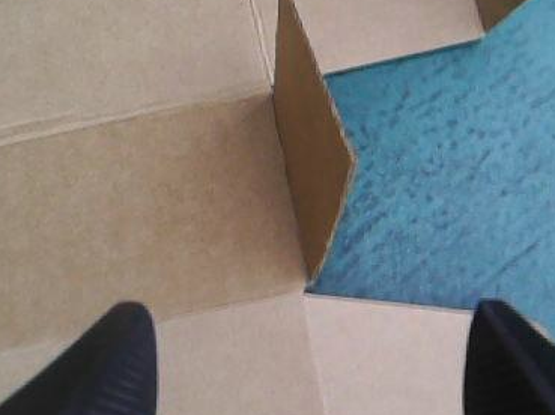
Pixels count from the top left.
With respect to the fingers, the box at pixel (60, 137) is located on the left.
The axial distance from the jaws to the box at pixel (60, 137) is 0.224 metres.
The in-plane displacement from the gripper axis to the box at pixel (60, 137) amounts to 0.112 metres to the left and 0.040 metres down.
